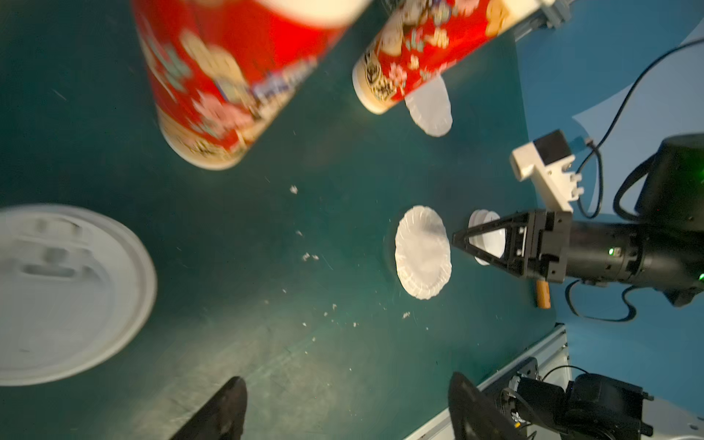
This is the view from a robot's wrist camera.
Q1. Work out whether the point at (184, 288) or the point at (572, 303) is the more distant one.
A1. point at (572, 303)

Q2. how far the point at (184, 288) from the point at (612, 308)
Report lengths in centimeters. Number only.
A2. 76.3

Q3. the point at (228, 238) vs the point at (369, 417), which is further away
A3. point at (369, 417)

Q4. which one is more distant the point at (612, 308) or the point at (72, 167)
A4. point at (612, 308)

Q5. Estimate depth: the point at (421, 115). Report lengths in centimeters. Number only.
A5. 34.6

